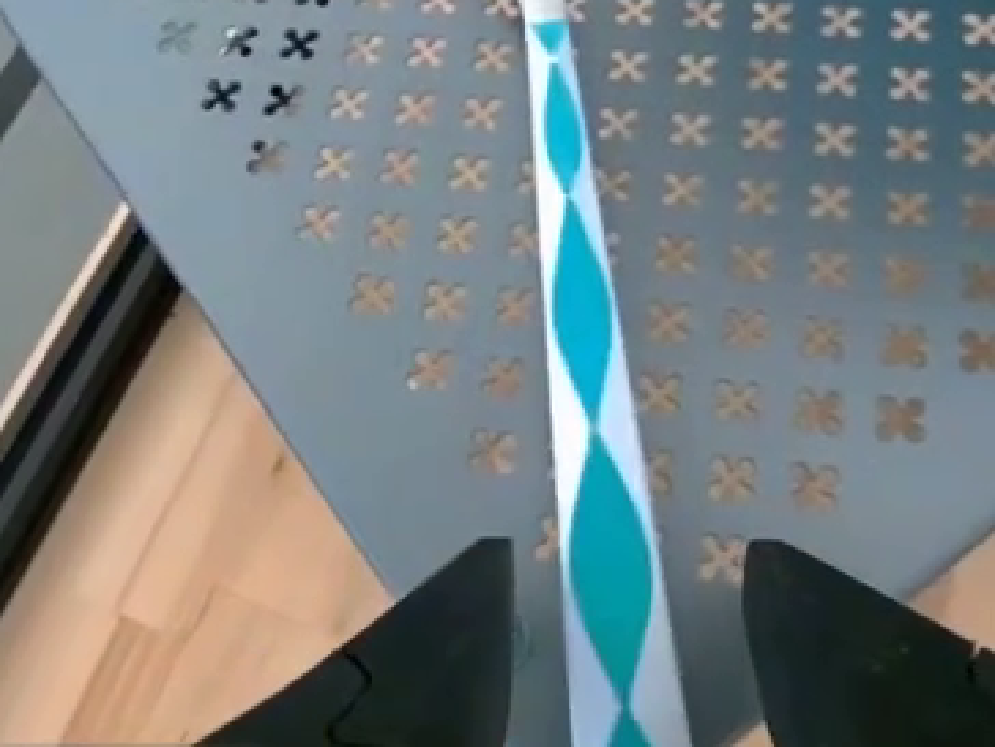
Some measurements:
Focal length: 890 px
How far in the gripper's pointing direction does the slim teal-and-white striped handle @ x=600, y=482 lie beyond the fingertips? 9 mm.
